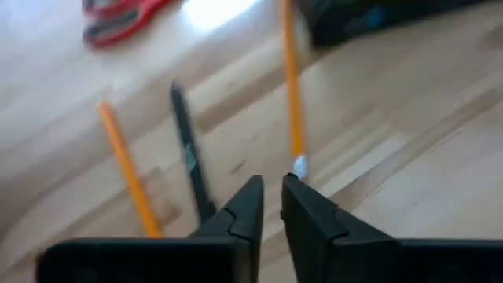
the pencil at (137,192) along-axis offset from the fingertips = 6.7 centimetres
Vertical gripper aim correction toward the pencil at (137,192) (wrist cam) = down
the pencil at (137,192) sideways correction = left 9.6 centimetres
